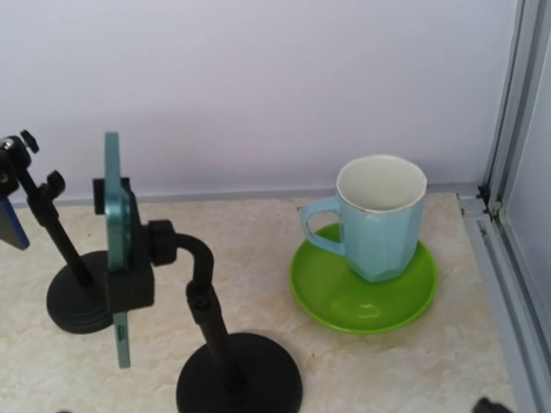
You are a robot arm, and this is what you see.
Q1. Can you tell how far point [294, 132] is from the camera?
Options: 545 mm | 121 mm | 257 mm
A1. 545 mm

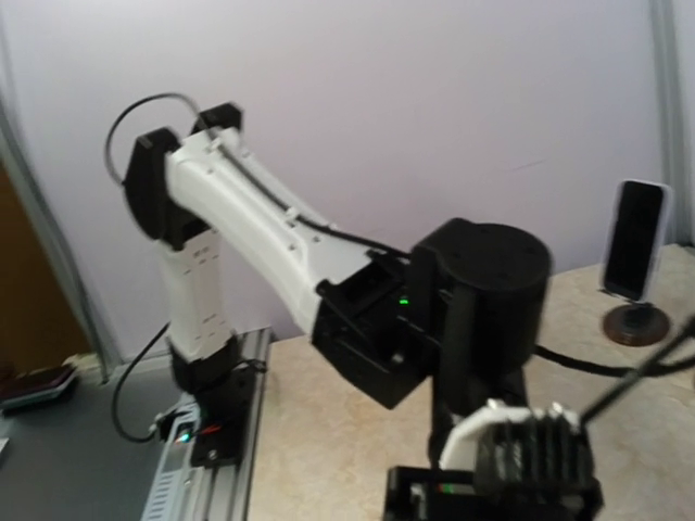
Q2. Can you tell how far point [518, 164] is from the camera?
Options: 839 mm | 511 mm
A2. 839 mm

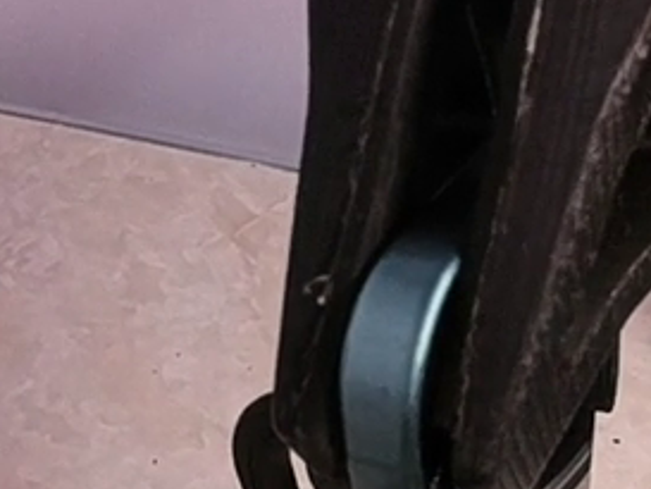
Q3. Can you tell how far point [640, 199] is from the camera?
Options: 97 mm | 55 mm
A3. 97 mm

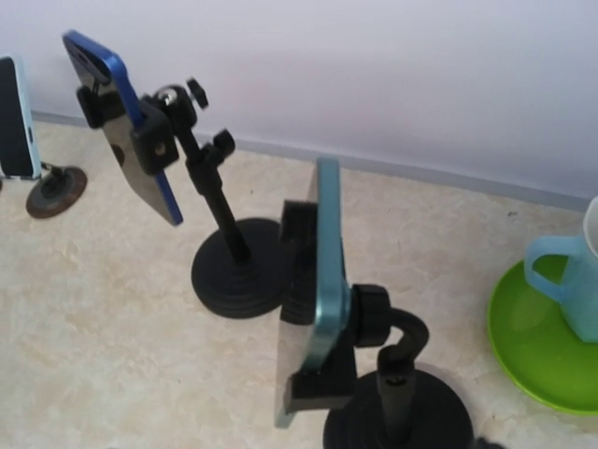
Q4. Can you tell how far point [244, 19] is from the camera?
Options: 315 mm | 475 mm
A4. 475 mm

